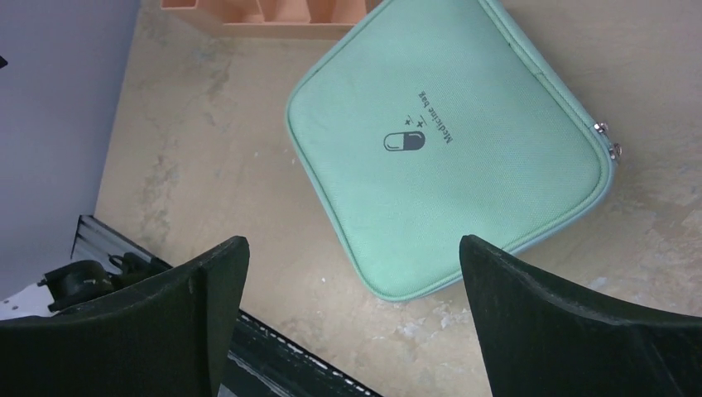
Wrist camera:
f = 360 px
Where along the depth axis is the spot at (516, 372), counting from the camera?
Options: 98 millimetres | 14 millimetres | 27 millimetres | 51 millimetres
98 millimetres
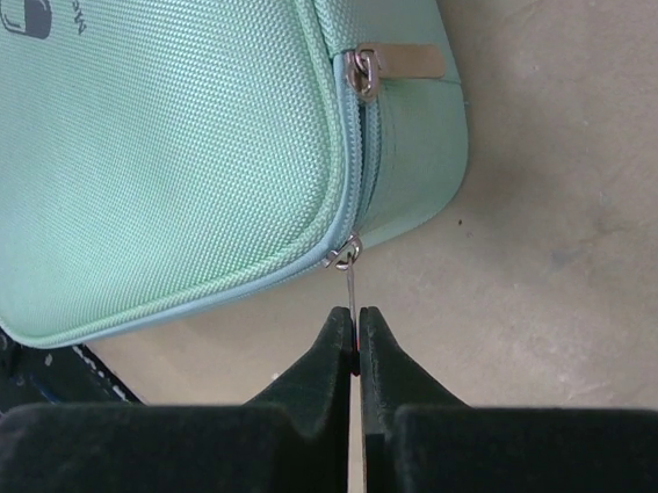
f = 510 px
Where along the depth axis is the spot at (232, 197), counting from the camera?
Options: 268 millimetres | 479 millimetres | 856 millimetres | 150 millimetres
150 millimetres
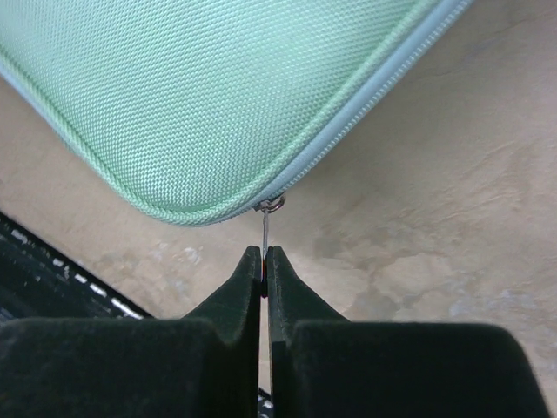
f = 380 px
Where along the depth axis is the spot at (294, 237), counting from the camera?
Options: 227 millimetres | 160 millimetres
227 millimetres
